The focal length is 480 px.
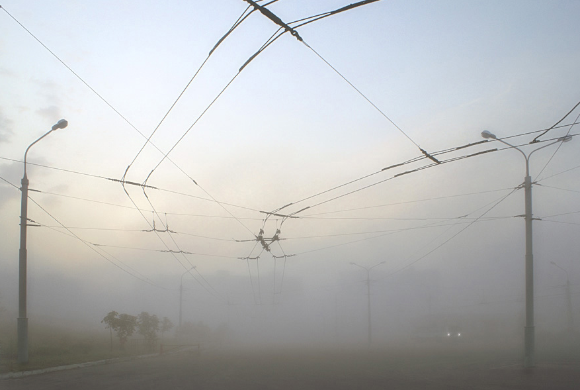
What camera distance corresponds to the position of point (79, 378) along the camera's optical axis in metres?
18.9

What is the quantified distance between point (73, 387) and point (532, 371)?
1711 centimetres

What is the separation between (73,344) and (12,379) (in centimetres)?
1480

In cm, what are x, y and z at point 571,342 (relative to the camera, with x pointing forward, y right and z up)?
(4270, 2549, -1334)

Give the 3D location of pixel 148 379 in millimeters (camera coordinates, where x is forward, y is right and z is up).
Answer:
(18566, -5477, -7122)

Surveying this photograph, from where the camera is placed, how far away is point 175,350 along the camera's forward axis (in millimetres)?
44876

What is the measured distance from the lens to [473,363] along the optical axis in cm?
2424

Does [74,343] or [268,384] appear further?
[74,343]

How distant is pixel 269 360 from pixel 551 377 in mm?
17513

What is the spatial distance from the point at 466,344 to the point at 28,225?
47.4 metres

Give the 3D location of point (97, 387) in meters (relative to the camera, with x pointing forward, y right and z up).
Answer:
(15.78, -6.32, -6.33)

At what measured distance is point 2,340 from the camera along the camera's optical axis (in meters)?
22.1

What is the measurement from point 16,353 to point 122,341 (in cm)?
1676

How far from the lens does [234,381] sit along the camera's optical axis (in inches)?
681

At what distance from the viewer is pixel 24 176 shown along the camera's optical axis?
21698 millimetres

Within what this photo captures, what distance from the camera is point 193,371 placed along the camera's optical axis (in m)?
21.6

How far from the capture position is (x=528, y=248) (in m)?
21.3

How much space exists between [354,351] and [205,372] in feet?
81.5

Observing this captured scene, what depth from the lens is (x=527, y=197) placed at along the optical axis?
21727mm

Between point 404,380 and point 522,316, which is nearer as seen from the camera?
point 404,380

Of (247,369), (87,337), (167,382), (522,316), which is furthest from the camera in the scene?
(522,316)

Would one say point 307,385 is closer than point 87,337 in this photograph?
Yes

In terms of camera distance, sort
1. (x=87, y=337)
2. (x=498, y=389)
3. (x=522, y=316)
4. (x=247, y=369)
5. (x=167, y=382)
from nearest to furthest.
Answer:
(x=498, y=389) < (x=167, y=382) < (x=247, y=369) < (x=87, y=337) < (x=522, y=316)
